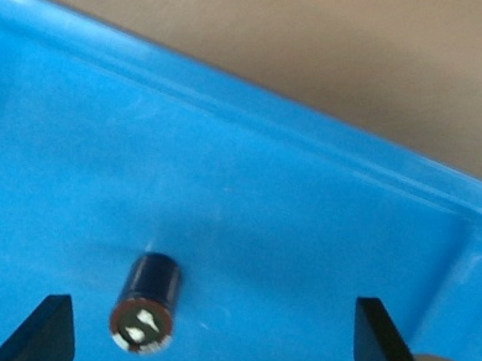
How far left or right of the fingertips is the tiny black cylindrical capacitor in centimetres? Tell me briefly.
3.7 cm to the left.
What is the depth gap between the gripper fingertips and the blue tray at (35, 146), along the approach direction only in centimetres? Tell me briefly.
About 9.4 cm.
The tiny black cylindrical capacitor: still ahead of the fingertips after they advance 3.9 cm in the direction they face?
Yes.
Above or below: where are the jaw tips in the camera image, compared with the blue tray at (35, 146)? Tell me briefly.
In the camera image, the jaw tips are below the blue tray at (35, 146).
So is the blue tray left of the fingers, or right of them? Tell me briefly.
Confirmed: left.
